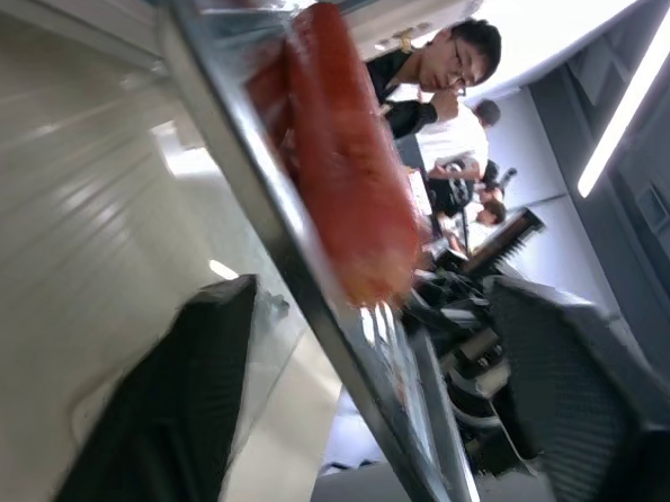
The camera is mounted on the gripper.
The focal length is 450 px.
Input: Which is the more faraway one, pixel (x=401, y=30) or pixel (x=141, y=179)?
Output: pixel (x=401, y=30)
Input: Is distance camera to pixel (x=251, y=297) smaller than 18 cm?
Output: yes
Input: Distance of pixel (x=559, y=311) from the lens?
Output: 7.4 cm
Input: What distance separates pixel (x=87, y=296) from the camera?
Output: 14.8 cm
